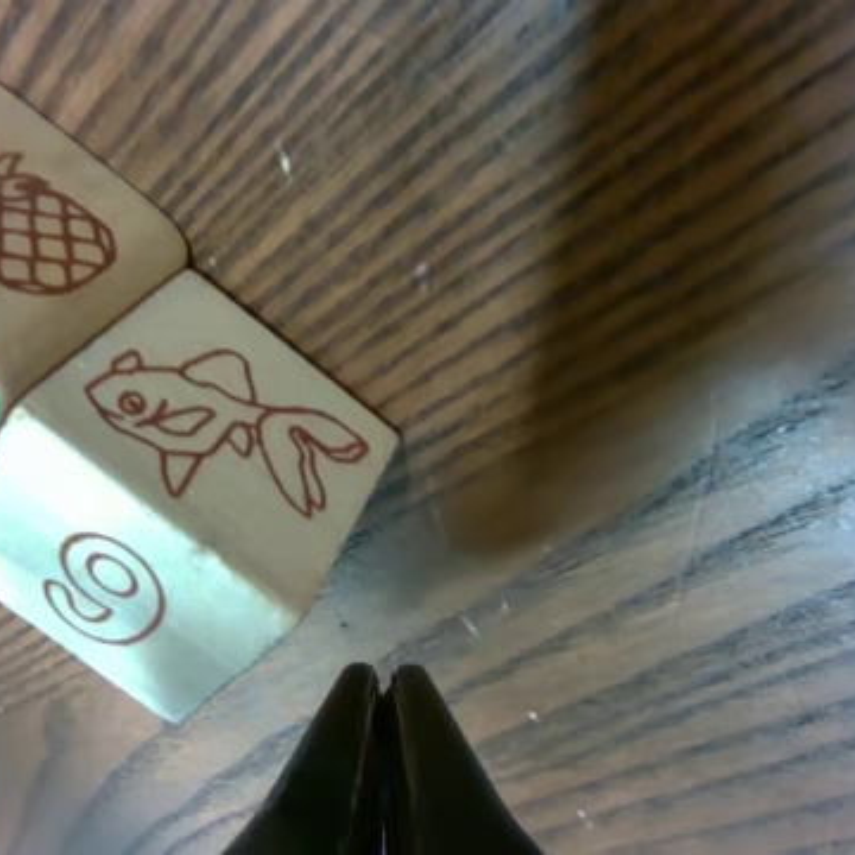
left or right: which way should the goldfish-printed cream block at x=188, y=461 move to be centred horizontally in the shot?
Right
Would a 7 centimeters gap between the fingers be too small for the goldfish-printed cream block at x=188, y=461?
No
